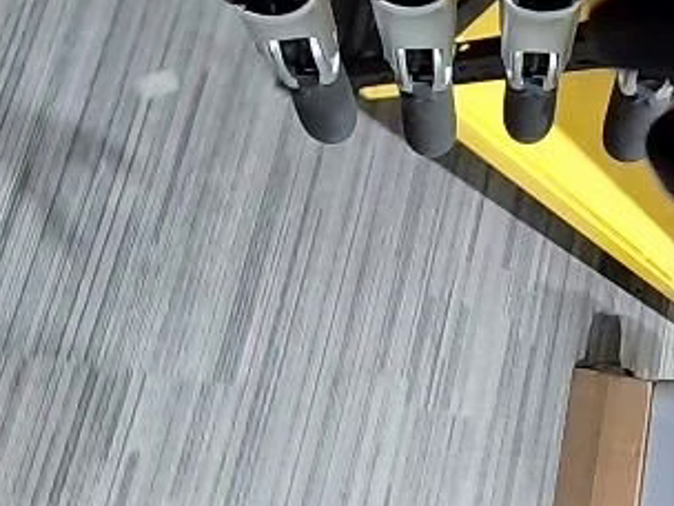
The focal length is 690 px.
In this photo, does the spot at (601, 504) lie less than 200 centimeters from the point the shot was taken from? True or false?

True

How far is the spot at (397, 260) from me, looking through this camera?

81.1 centimeters

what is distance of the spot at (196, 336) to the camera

65.8 centimeters

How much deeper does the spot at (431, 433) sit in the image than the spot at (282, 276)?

15.1 centimeters

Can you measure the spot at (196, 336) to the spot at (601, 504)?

73.2 centimeters

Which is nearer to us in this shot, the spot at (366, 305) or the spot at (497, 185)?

The spot at (366, 305)

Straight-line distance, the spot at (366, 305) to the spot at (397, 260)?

6.8 centimeters

